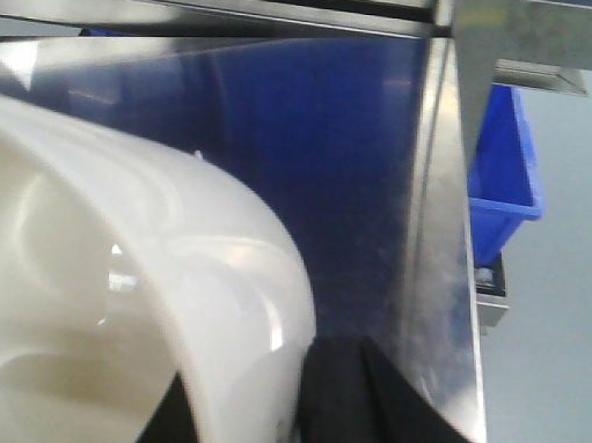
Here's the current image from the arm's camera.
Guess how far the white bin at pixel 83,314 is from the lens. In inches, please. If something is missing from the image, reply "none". approx. 6.6 inches
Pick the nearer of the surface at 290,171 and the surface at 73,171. the surface at 73,171
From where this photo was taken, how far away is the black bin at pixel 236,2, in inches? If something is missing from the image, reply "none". none
